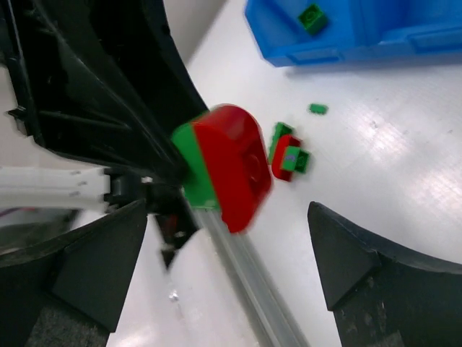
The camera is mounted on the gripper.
Input: If an object sitting exactly at the photo's centre swapped places with the blue bin @ [364, 29], which way would the blue bin @ [364, 29] move, right or left?
(A) left
(B) right
Output: (A) left
Input: If the gripper must move away from the green lego @ [313, 19], should it shift left or right in this view?
(A) right
(B) left
Output: (B) left
Input: Moving sideways, through which edge could the blue bin @ [364, 29] leave the frame only after the longer trip: right or left?
(A) right
(B) left
Output: (B) left
